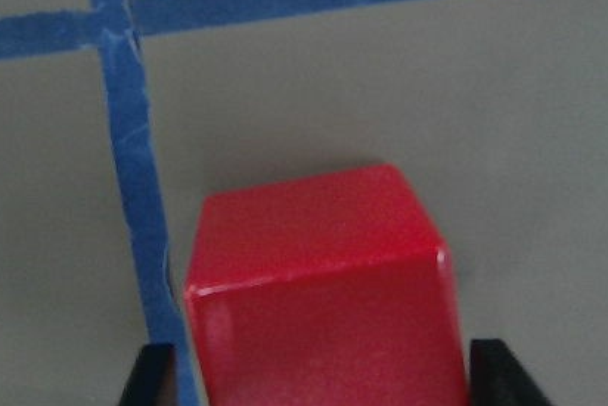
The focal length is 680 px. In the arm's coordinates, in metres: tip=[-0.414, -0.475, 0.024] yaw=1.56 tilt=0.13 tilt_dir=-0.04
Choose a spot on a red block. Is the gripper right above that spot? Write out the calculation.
Red block: at (319, 294)
Going straight down, the gripper lands at: (319, 373)
Gap right in the image ≈ -0.002 m
Gap up in the image ≈ 0.035 m
Image right, in the arm's axes = (cos(yaw), sin(yaw)) = (cos(1.56), sin(1.56)) = (0.011, 1.000)
Image up, in the arm's axes = (-sin(yaw), cos(yaw)) = (-1.000, 0.011)
Move = gap right · image right + gap up · image up = -0.002 · (0.011, 1.000) + 0.035 · (-1.000, 0.011) = (-0.035, -0.002) m
Target = tip + move = (-0.414, -0.475) + (-0.035, -0.002) = (-0.449, -0.477) m
Distance to move = √((-0.035)² + (-0.002)²) = 0.035 m
Lined up (within 0.02 m)? 0.035 ≥ 0.02, so no
